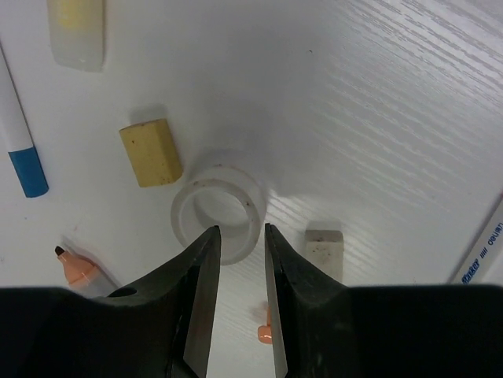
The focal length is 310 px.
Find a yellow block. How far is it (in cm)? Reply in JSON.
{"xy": [147, 141], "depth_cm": 15.7}
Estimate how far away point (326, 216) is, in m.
0.167
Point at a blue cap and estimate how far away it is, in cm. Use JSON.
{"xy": [25, 159], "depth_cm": 18.1}
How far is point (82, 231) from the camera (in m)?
0.208
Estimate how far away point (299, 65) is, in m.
0.137
